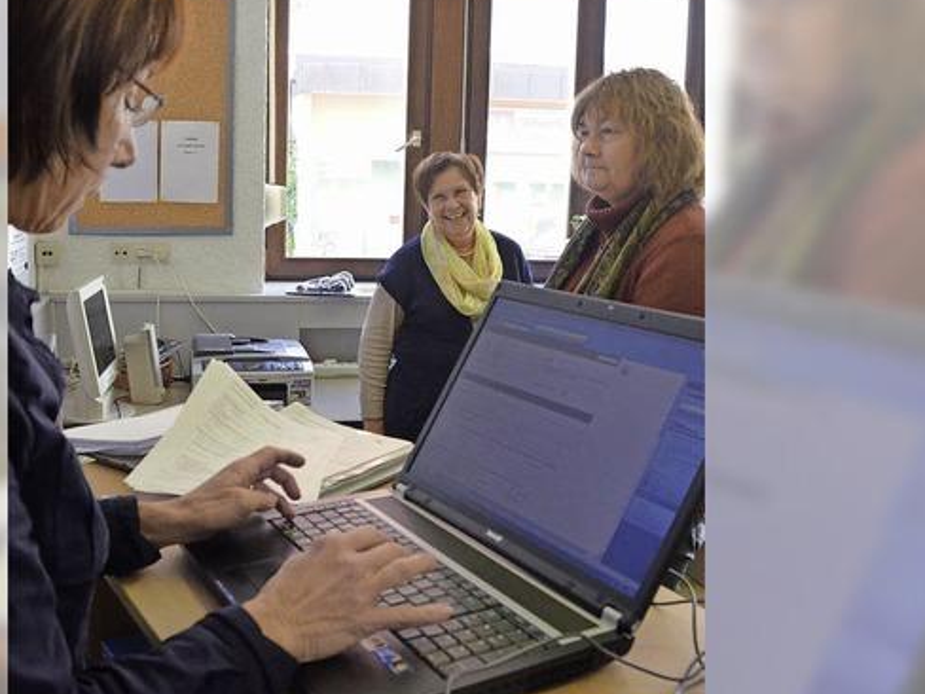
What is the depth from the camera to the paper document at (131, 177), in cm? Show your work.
Edges: (149, 121), (149, 203)
Actual span across the view ≈ 29.1 cm
Apparent span = 203 − 121 = 82 px
Focal length ≈ 990 px
Depth = focal length × actual span ÷ apparent span = 990 × 29.1 ÷ 82 = 351.3 cm
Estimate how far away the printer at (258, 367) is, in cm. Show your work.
Edges: (191, 363), (314, 374)
Actual span across the view ≈ 37.4 cm
Apparent span = √((314 − 191)² + (374 − 363)²) = 123 px
Depth = focal length × actual span ÷ apparent span = 990 × 37.4 ÷ 123 = 301.0 cm
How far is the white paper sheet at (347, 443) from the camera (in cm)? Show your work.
Edges: (280, 413), (406, 457)
Actual span across the view ≈ 20.2 cm
Apparent span = √((406 − 280)² + (457 − 413)²) = 133 px
Depth = focal length × actual span ÷ apparent span = 990 × 20.2 ÷ 133 = 150.4 cm
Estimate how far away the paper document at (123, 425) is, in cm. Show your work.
Edges: (64, 434), (182, 408)
Actual span across the view ≈ 20.9 cm
Apparent span = √((182 − 64)² + (434 − 408)²) = 121 px
Depth = focal length × actual span ÷ apparent span = 990 × 20.9 ÷ 121 = 171.0 cm
